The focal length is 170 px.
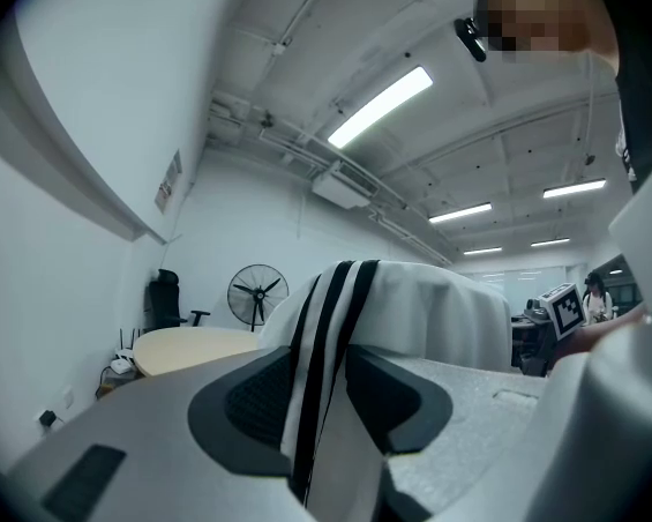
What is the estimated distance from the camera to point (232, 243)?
2.258 meters

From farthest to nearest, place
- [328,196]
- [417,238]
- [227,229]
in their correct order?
[417,238] → [328,196] → [227,229]

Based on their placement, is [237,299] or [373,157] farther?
[373,157]

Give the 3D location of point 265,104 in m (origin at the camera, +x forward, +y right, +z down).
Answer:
(1.703, -0.767, -2.004)

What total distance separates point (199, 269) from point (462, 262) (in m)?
7.941

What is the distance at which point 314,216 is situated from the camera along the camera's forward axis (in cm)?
312.2

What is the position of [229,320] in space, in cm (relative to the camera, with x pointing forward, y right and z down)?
(215.3, -132.7, 82.4)

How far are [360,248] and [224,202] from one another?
108.89 inches

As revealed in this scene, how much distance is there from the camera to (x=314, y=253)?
3.072 metres

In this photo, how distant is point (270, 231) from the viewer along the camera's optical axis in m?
2.614

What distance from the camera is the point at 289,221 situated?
110.83 inches

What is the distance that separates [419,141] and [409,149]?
22.6 centimetres

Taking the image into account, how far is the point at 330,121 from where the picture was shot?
202.3 centimetres

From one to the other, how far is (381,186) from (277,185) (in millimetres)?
2065

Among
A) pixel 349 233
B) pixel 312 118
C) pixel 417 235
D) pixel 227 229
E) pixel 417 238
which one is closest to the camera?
pixel 312 118

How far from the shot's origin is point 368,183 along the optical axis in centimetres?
278.1

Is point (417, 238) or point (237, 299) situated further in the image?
point (417, 238)

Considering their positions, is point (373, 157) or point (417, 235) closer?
point (373, 157)

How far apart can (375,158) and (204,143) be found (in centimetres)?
279.1

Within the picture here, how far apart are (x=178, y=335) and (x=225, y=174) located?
7.396 feet

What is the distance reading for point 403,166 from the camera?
9.350ft

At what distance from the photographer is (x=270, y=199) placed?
8.639 ft

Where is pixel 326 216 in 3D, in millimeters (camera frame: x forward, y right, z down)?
(3280, 1, -856)
